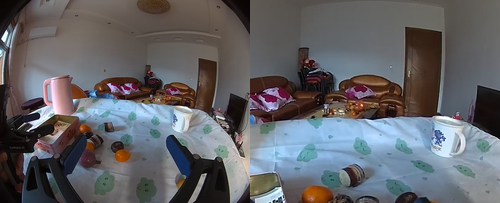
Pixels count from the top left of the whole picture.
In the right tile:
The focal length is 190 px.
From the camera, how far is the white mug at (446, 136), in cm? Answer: About 48 cm.
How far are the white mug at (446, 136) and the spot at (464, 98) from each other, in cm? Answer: Around 306 cm.
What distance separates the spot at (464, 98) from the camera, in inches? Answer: The camera is 125 in from the spot at (464, 98).
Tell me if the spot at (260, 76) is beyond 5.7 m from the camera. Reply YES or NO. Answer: NO
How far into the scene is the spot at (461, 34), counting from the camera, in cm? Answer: The camera is 326 cm from the spot at (461, 34).
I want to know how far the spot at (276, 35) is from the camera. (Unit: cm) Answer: 353 cm from the camera.
